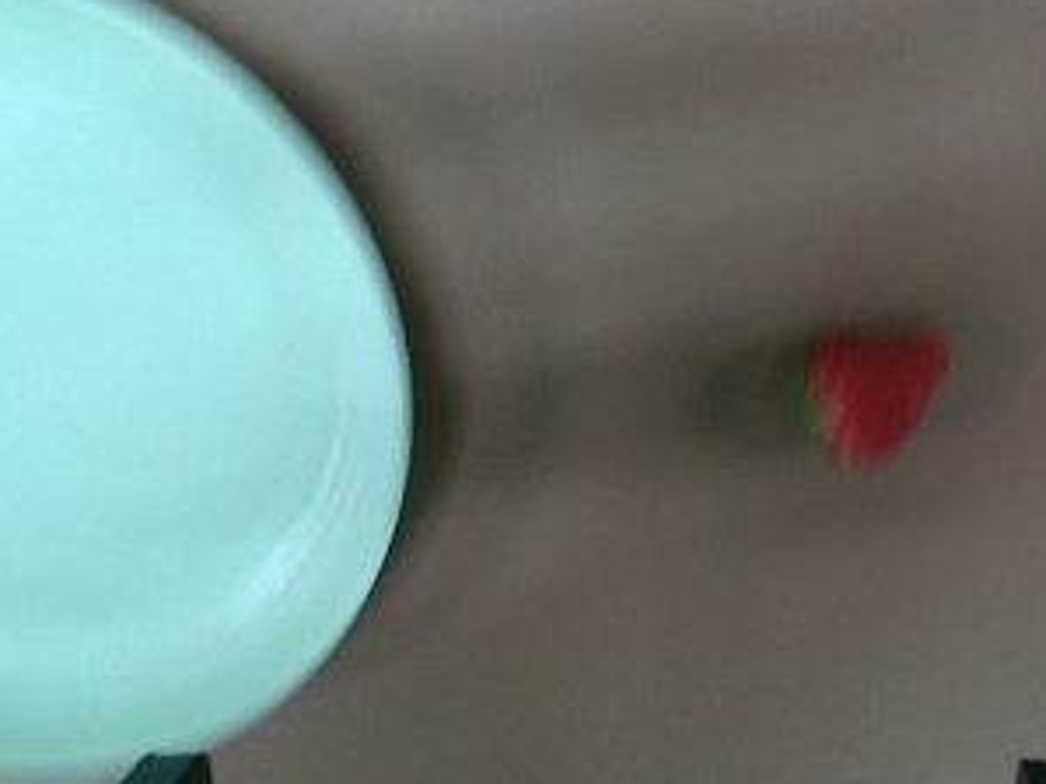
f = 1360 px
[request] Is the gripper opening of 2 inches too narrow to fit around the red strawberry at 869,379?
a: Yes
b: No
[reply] b
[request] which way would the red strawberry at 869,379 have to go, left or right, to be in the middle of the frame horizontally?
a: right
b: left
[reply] b
